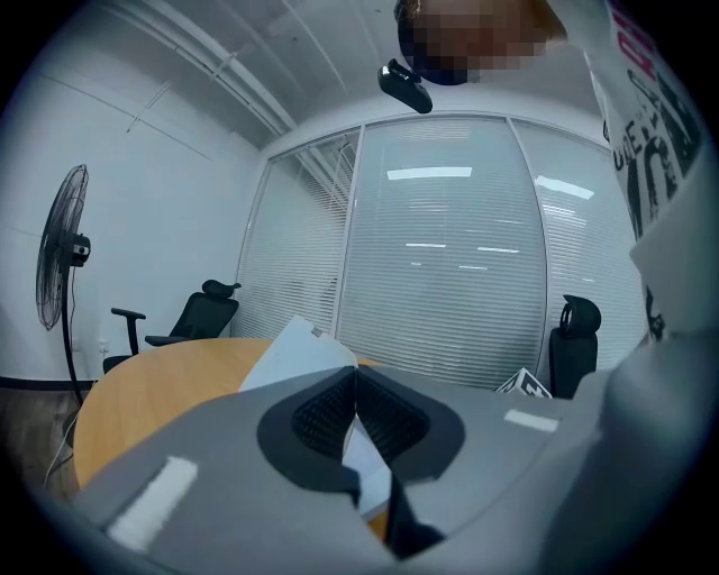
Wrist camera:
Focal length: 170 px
[request] Nearer to camera: the spot at (260,247), or the spot at (369,301)?
[reply] the spot at (369,301)
[request] Which sits further from the lens, the spot at (279,180) or the spot at (456,282)?
[reply] the spot at (279,180)
[request] In this picture, how far from the camera is the spot at (476,385)? (Unit: cm) No need to be exact. Spell it out.
[reply] sixty-three centimetres
